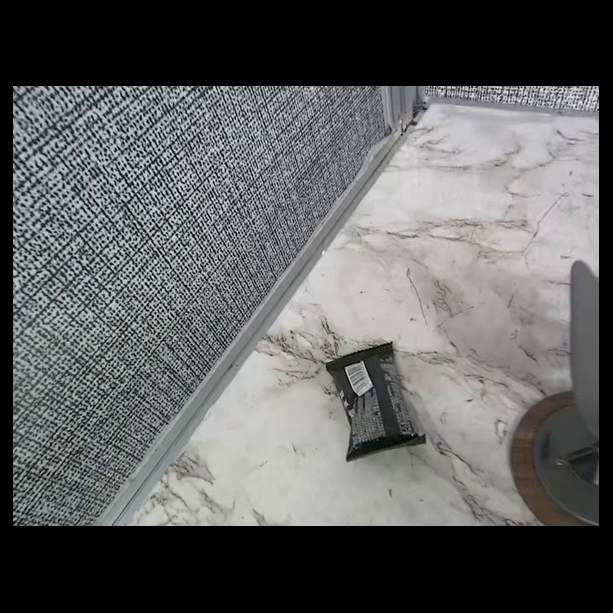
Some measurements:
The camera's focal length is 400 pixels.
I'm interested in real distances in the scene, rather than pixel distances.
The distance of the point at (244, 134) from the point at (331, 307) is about 16.8 cm.
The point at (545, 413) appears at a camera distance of 24.6 cm.
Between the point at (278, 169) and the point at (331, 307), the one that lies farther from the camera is the point at (278, 169).
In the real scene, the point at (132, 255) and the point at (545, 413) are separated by 32.0 cm, point to point.
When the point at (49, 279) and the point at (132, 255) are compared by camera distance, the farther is the point at (132, 255).
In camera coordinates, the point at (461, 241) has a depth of 36.1 cm.
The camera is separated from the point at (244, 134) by 38.5 cm.
